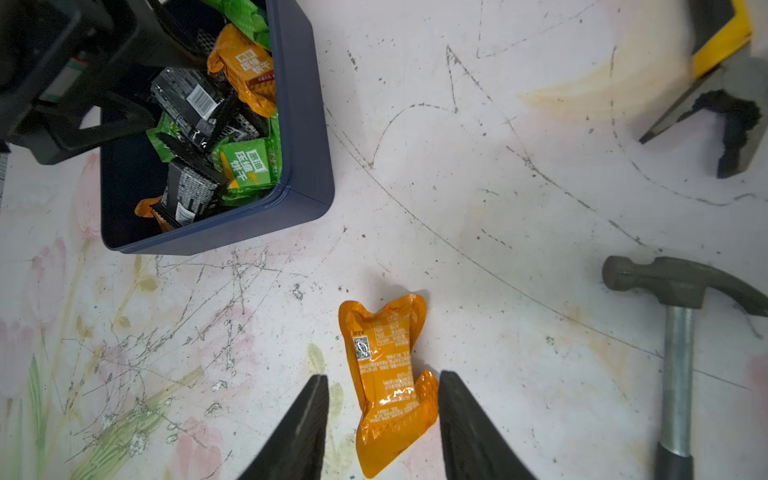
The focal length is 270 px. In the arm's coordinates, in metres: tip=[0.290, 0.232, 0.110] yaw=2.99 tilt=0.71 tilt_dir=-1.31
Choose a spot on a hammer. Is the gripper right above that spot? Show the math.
Hammer: at (678, 333)
Going straight down, the gripper lands at: (426, 340)
Error right in the image: about 0.129 m
Error up in the image: about 0.013 m
Image right, in the arm's axes = (cos(yaw), sin(yaw)) = (cos(2.99), sin(2.99)) = (-0.989, 0.151)
Image up, in the arm's axes = (-sin(yaw), cos(yaw)) = (-0.151, -0.989)
Move = error right * image right + error up * image up = 0.129 * (-0.989, 0.151) + 0.013 * (-0.151, -0.989) = (-0.130, 0.007) m
Target = tip + move = (0.290, 0.232) + (-0.130, 0.007) = (0.160, 0.239) m
Length of the move = sqrt((-0.130)^2 + 0.007^2) = 0.130 m
Lined up (within 0.02 m)? 0.130 >= 0.02, so no
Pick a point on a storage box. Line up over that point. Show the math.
Storage box: at (308, 124)
Going straight down, the gripper lands at: (426, 340)
Error right in the image: about -0.076 m
Error up in the image: about 0.143 m
Image right, in the arm's axes = (cos(yaw), sin(yaw)) = (cos(2.99), sin(2.99)) = (-0.989, 0.151)
Image up, in the arm's axes = (-sin(yaw), cos(yaw)) = (-0.151, -0.989)
Move = error right * image right + error up * image up = -0.076 * (-0.989, 0.151) + 0.143 * (-0.151, -0.989) = (0.054, -0.153) m
Target = tip + move = (0.290, 0.232) + (0.054, -0.153) = (0.344, 0.079) m
Length of the move = sqrt(0.054^2 + (-0.153)^2) = 0.162 m
Lined up to begin with (within 0.02 m)? 0.162 >= 0.02, so no
